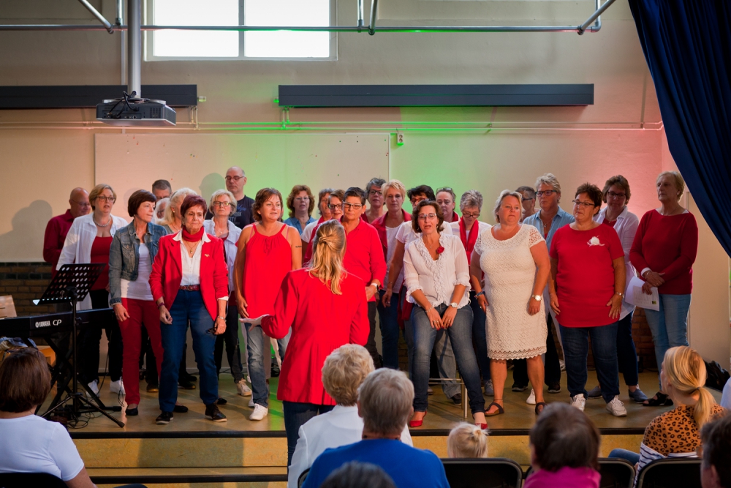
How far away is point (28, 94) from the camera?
6516 millimetres

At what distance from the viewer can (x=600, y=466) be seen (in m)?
2.42

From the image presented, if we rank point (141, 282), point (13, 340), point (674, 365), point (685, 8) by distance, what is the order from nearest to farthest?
1. point (674, 365)
2. point (685, 8)
3. point (13, 340)
4. point (141, 282)

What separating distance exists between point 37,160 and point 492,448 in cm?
529

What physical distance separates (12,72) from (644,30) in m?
6.10

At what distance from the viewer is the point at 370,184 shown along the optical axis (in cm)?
533

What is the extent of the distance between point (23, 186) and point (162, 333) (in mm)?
3311

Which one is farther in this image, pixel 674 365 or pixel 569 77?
pixel 569 77

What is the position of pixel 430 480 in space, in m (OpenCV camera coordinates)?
(0.18, 0.65, 1.80)

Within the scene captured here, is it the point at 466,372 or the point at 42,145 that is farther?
the point at 42,145

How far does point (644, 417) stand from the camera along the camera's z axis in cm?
445

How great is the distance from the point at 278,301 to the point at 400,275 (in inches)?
72.6

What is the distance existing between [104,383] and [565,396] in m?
3.89

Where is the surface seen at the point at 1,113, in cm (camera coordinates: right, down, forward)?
(-370, -132, 664)

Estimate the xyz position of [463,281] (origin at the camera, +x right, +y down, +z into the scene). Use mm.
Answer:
(646, 245, 4293)

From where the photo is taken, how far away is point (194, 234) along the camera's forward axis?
4.45 metres

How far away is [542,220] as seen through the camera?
5188 mm

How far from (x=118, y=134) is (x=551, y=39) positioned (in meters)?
4.54

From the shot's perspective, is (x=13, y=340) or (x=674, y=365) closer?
(x=674, y=365)

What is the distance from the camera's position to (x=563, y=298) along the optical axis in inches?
178

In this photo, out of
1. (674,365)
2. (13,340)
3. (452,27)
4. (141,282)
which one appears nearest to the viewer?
(674,365)

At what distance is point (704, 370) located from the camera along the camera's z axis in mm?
2730

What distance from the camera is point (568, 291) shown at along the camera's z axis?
14.7 feet
